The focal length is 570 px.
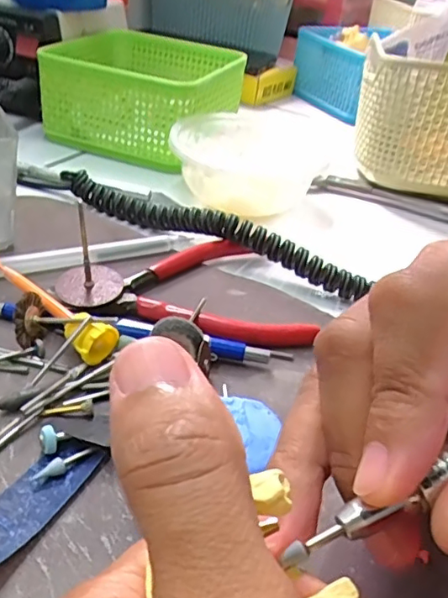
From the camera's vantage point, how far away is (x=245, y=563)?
76 millimetres

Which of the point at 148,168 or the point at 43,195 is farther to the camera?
the point at 148,168

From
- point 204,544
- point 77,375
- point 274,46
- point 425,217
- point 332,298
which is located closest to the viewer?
point 204,544

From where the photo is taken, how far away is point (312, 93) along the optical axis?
24.10 inches

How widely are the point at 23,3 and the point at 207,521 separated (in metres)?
0.466

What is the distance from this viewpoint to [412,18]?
662 mm

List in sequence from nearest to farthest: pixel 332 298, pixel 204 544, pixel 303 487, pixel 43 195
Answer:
pixel 204 544 → pixel 303 487 → pixel 332 298 → pixel 43 195

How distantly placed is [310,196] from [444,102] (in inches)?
4.07

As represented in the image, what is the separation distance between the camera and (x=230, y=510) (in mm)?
81

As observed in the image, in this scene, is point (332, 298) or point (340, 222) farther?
point (340, 222)

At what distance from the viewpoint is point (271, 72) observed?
582 millimetres

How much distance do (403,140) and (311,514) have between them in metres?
0.327

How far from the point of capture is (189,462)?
83 millimetres

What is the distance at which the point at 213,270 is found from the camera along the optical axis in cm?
31.5

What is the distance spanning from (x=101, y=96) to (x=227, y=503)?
0.382 m

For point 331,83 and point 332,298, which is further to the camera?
point 331,83

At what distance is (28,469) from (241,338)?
0.371ft

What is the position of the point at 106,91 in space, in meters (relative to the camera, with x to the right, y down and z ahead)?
(-0.084, -0.147, 0.406)

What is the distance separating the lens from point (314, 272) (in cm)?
31.0

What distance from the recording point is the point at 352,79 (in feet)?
1.838

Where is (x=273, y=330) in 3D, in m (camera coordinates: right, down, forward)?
(0.023, 0.015, 0.262)

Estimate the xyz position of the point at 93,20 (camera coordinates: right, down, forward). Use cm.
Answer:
(-10.7, -22.6, 46.7)

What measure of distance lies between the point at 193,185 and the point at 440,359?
0.907 feet
